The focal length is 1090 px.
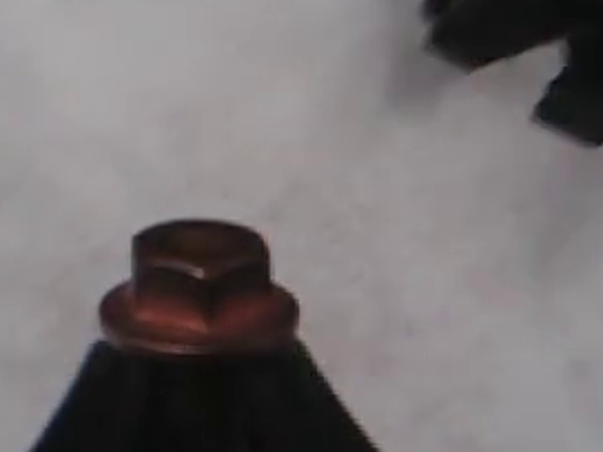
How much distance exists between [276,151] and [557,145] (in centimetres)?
9.4

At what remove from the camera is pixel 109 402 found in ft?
0.33

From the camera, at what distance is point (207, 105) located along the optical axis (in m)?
0.34

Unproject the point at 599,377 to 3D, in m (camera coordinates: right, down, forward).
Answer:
(0.089, 0.045, 0.352)

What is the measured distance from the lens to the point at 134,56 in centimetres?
34.3

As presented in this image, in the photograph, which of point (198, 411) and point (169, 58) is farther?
point (169, 58)

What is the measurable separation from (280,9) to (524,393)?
0.14 metres

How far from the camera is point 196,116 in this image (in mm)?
343

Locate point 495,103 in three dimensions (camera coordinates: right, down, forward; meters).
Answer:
(0.064, -0.041, 0.367)

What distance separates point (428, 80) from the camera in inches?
14.33

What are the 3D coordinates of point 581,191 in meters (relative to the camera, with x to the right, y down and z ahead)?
(0.090, -0.012, 0.366)

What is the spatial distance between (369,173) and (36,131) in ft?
0.35

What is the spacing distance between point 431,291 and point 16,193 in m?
0.13

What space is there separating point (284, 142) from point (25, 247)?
8.8 centimetres

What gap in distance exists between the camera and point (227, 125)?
1.130ft

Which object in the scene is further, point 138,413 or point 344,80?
point 344,80

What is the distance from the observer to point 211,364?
103 millimetres

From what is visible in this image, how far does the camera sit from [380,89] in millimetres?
359

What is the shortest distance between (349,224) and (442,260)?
1.21 inches

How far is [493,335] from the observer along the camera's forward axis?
1.139ft

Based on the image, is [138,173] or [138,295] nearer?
[138,295]
